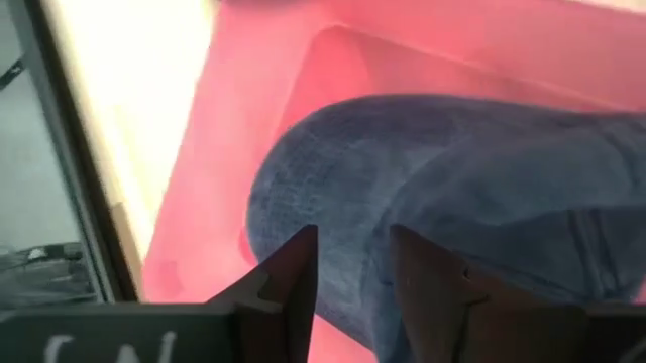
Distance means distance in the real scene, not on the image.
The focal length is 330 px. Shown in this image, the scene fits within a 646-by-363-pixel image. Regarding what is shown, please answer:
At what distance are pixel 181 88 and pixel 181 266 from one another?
13.4 cm

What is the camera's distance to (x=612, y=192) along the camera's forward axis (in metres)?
0.12

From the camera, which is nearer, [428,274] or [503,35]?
[428,274]

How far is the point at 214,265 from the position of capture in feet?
0.71

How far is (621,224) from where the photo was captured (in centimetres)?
11.9

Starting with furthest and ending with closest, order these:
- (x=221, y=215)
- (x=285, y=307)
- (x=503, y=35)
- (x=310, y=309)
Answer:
1. (x=221, y=215)
2. (x=503, y=35)
3. (x=310, y=309)
4. (x=285, y=307)

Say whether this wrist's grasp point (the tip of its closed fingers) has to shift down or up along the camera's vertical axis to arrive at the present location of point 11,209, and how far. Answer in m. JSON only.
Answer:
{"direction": "down", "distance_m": 0.125}

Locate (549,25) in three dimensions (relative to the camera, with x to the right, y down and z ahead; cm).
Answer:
(10.7, -7.6, 15.5)

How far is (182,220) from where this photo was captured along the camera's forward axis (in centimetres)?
18.7

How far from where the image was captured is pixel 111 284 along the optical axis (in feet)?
0.89

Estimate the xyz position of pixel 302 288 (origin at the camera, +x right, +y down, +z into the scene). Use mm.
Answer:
(-5, 24, 76)

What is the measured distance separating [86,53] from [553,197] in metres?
0.36

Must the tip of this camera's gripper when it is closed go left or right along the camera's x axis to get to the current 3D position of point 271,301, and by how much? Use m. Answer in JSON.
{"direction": "left", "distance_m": 0.020}

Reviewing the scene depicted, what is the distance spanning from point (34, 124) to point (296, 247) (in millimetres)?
2375

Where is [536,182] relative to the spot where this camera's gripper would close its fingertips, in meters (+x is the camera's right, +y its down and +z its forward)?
(0.068, -0.020, 0.010)

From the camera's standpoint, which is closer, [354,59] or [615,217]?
[615,217]

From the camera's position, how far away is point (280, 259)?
7.9 cm

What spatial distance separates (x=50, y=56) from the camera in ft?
0.97

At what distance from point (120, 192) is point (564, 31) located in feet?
1.06

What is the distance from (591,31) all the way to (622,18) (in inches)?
0.44

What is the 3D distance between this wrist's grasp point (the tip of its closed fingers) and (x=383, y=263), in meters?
0.02

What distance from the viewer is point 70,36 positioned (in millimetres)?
291

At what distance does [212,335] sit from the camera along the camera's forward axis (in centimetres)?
3.5

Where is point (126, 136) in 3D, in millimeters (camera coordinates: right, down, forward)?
(-166, -40, 271)

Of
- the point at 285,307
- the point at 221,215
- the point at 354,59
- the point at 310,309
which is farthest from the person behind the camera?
the point at 221,215

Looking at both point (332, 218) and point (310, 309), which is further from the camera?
point (332, 218)

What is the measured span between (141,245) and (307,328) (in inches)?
9.46
